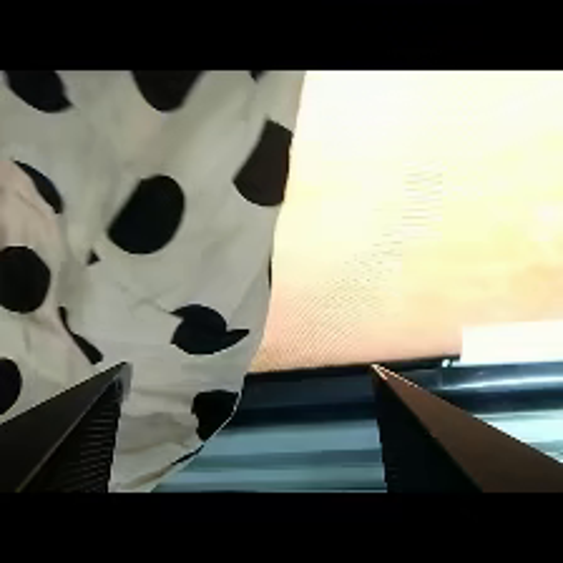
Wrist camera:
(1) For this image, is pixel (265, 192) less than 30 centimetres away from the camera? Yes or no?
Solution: Yes.
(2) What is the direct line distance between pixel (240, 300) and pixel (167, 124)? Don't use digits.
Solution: Seven centimetres.
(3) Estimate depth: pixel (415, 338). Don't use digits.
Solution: Twenty-three centimetres.
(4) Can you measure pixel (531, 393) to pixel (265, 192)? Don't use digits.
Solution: Thirteen centimetres.
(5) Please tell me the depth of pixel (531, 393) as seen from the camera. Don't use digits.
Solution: Twenty-two centimetres.
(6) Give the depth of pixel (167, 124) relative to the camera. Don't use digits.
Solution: Twenty-two centimetres.
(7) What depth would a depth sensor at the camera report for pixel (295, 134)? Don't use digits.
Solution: Twenty-one centimetres.
